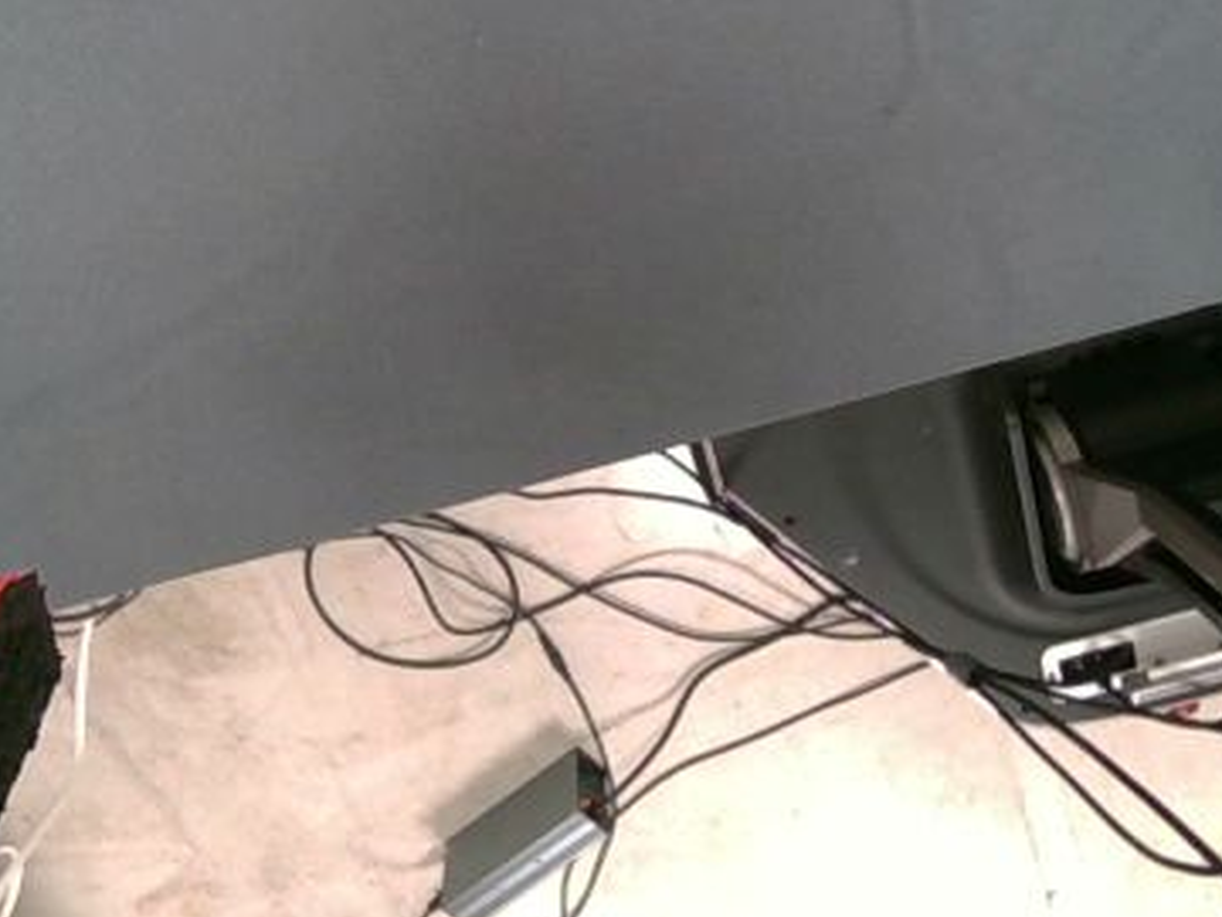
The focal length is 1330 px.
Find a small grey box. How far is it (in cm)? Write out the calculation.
Location: (524, 837)
Opposite edges: (495, 802), (546, 874)
Span in pixels = sqrt((546 - 495)**2 + (874 - 802)**2) = 88 px
Physical span ~ 10.9 cm
Depth = focal length * physical span / span in pixels = 1330 * 10.9 / 88 = 164.7 cm
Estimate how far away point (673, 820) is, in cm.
168.8
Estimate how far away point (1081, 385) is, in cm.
99.8
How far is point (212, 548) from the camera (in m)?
0.33
